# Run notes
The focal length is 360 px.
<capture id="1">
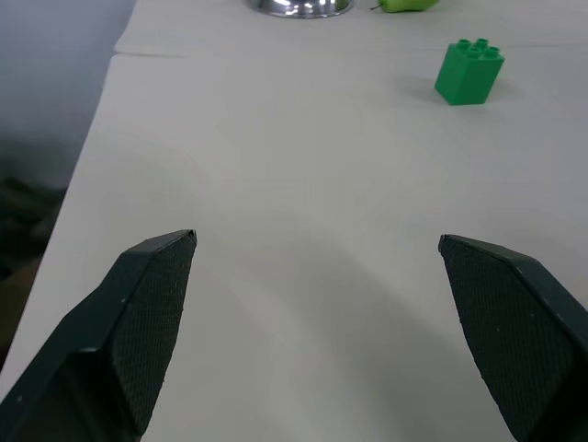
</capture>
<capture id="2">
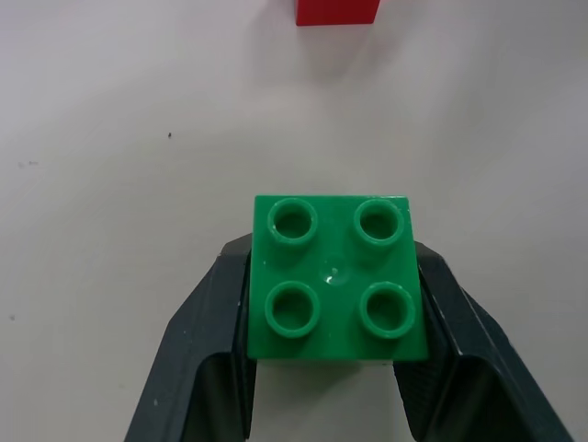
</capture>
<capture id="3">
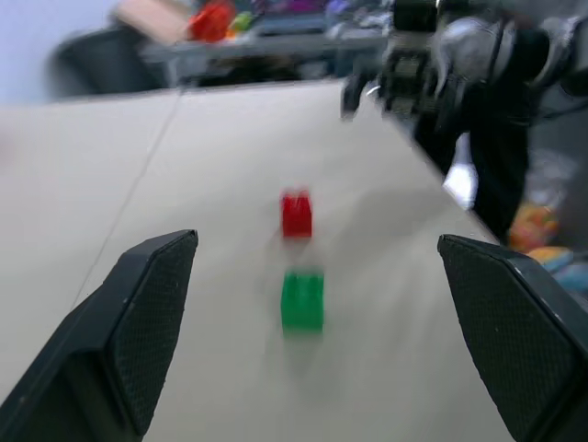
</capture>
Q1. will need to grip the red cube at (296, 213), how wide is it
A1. 29 millimetres

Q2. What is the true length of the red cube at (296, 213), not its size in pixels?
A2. 46 millimetres

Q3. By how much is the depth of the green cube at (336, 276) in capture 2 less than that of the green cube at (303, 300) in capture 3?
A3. 190 millimetres

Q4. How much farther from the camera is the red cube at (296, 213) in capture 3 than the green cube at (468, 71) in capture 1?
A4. 90 millimetres

